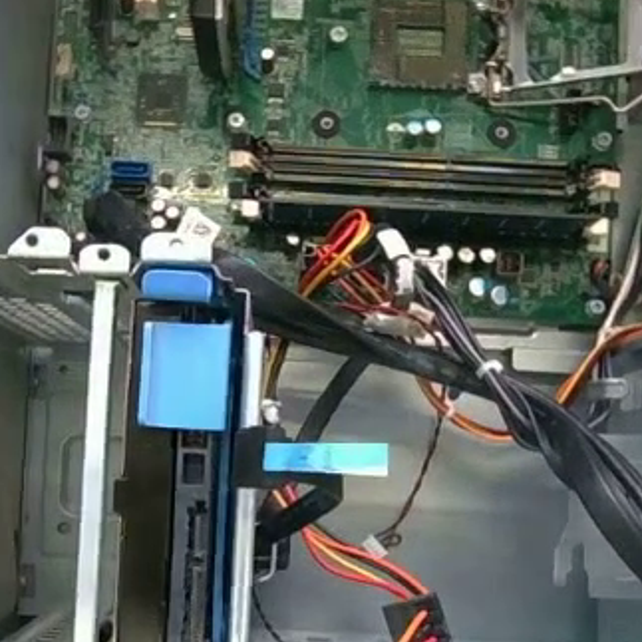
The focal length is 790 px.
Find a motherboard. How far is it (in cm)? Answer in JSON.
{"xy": [259, 94], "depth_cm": 33.9}
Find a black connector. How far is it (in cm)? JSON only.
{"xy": [428, 605], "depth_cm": 22.2}
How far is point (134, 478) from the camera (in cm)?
19.9
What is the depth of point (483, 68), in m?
0.335
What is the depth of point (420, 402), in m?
0.352
